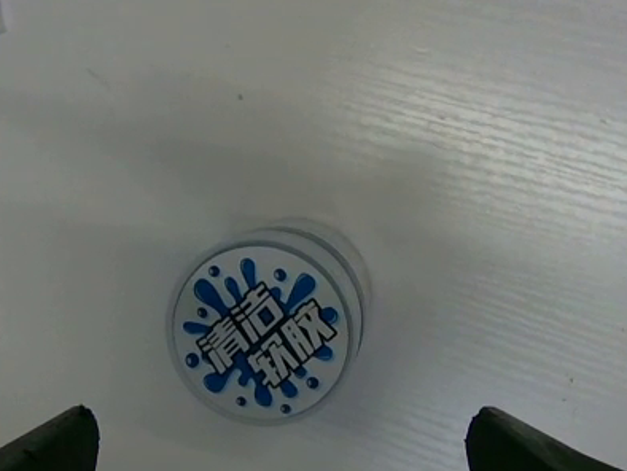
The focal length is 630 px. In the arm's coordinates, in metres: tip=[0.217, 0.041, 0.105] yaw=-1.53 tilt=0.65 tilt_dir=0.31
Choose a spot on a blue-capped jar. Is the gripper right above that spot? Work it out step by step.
Blue-capped jar: pixel (269, 309)
Going straight down, the gripper lands at: (316, 359)
Offset right in the image ≈ -0.014 m
Offset up in the image ≈ 0.016 m
Image right, in the arm's axes = (cos(yaw), sin(yaw)) = (cos(-1.53), sin(-1.53)) = (0.041, -0.999)
Image up, in the arm's axes = (-sin(yaw), cos(yaw)) = (0.999, 0.041)
Move = offset right * image right + offset up * image up = -0.014 * (0.041, -0.999) + 0.016 * (0.999, 0.041) = (0.015, 0.015) m
Target = tip + move = (0.217, 0.041) + (0.015, 0.015) = (0.232, 0.056) m
Length of the move = sqrt(0.015^2 + 0.015^2) = 0.021 m
Lined up (within 0.02 m)? 0.021 >= 0.02, so no
